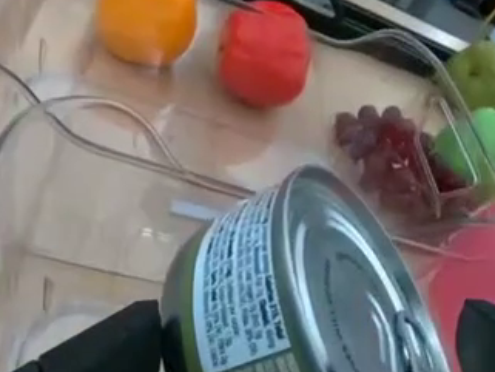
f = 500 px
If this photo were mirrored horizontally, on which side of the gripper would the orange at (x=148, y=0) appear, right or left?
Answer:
right
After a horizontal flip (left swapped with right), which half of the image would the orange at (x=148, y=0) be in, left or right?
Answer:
right
